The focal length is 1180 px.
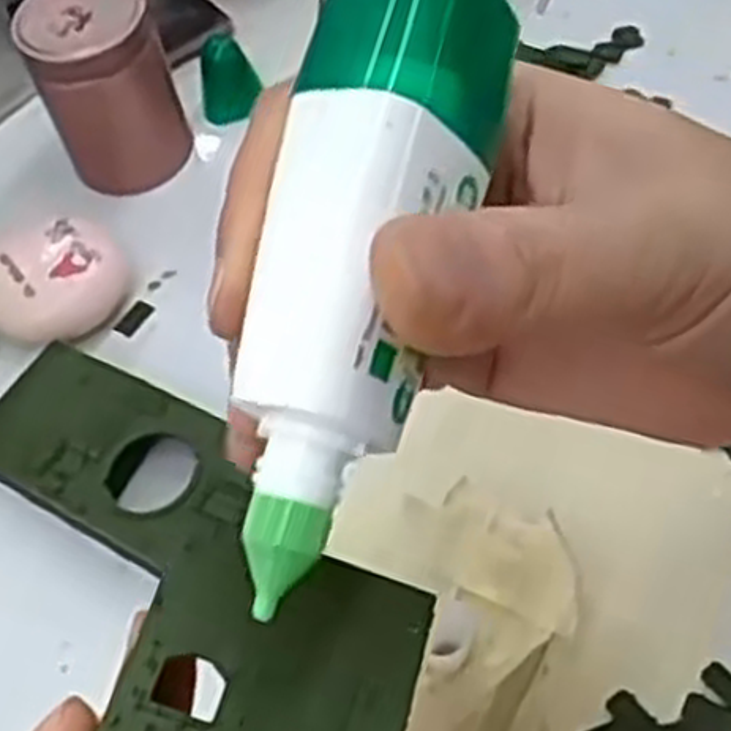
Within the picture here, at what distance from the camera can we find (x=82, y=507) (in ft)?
1.11

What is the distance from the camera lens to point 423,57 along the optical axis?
0.18 m

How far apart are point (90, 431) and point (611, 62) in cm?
23.3

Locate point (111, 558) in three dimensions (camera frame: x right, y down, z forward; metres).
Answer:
(-0.074, 0.056, 0.344)

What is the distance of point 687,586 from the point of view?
1.031ft

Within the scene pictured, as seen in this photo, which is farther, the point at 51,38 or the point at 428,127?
the point at 51,38

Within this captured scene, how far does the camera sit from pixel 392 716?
0.19 m

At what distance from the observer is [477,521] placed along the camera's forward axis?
29.8 cm

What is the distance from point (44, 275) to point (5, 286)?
1.3 centimetres

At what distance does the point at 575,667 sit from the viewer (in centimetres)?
30.7

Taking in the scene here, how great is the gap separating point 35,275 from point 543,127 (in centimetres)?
22.3

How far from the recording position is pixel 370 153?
165 millimetres

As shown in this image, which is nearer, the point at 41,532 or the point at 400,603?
the point at 400,603

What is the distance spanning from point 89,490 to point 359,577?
15.6 centimetres

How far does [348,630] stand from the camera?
0.20 metres

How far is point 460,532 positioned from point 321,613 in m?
0.10

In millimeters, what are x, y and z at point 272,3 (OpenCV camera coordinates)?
(-38, -147, 479)

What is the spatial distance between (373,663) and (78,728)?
0.05m

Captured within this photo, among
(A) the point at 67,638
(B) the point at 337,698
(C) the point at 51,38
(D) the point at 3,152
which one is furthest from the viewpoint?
(D) the point at 3,152

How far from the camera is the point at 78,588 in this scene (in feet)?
1.12

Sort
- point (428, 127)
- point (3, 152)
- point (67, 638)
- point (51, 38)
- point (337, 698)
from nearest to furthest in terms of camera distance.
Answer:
point (428, 127) < point (337, 698) < point (67, 638) < point (51, 38) < point (3, 152)

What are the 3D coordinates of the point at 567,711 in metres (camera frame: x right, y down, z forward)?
(0.052, 0.089, 0.302)
